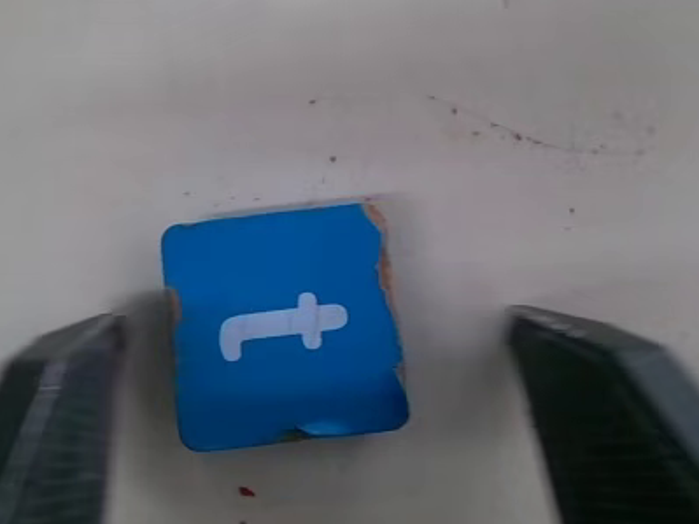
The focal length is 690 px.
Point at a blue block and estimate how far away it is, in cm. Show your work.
Position in the image: (288, 351)
Endpoints: (271, 214), (295, 437)
Size in pixels = √((295 − 271)² + (437 − 214)²) = 224 px
Actual size ≈ 3.2 cm
Depth = focal length × actual size ÷ size in pixels = 690 × 3.2 ÷ 224 = 9.9 cm
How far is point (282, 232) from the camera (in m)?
0.101
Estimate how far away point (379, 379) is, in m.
0.097
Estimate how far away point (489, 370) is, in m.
0.106
